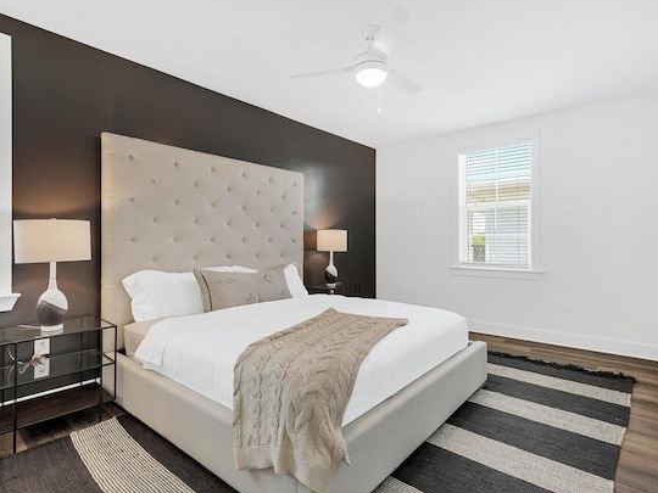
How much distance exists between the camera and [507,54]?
9.44 ft

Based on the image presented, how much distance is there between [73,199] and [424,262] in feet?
13.2

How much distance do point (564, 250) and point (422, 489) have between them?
11.1 ft

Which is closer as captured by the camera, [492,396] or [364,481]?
[364,481]

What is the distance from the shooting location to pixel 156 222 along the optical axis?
9.93 ft

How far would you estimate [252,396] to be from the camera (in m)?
1.62

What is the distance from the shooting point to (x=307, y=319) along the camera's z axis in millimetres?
2531

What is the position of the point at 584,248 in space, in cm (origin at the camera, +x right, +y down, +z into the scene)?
(268, 3, 402)

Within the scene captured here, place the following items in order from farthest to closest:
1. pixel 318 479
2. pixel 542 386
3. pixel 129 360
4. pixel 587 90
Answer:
1. pixel 587 90
2. pixel 542 386
3. pixel 129 360
4. pixel 318 479

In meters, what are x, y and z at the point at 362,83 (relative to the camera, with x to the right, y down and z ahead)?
(0.22, -1.08, 2.55)

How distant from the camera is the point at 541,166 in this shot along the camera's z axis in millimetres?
4281

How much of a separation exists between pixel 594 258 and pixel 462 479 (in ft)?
10.4

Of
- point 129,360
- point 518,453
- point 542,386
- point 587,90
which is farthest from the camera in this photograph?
point 587,90

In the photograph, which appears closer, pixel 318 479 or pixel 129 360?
pixel 318 479

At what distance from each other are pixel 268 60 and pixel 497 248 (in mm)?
3390

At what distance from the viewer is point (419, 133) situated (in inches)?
195

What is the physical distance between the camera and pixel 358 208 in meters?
5.43

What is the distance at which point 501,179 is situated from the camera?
464 cm

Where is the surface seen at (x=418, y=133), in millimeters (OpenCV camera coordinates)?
(1156, -1461, 4960)

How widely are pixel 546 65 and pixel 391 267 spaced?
3153mm

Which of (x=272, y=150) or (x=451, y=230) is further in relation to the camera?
(x=451, y=230)

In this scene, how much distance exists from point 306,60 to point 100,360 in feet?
8.67

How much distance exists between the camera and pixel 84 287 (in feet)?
9.02
